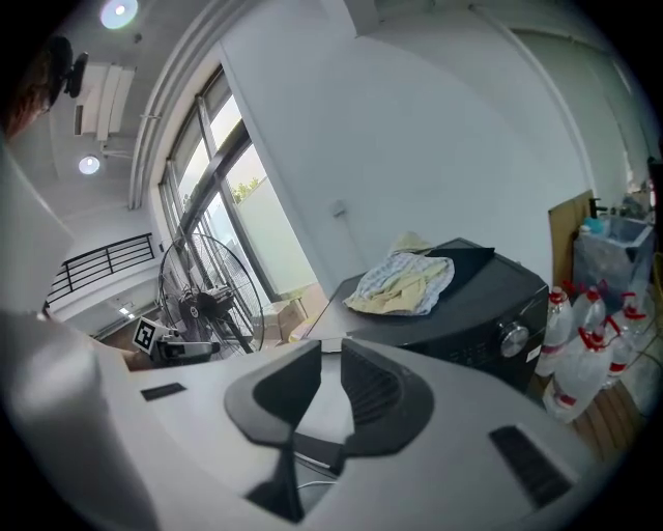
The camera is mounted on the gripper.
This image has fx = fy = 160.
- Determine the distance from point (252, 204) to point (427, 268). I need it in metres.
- 1.87m.
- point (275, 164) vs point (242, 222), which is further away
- Point (242, 222).
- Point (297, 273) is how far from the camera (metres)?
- 1.69m.
